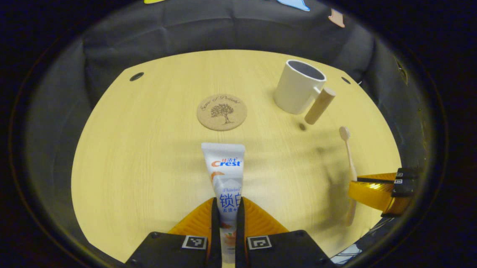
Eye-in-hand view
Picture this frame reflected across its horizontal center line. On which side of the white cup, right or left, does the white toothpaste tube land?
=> left
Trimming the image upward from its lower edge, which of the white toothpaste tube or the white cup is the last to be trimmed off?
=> the white cup
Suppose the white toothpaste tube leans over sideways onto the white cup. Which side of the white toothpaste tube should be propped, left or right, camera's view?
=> right
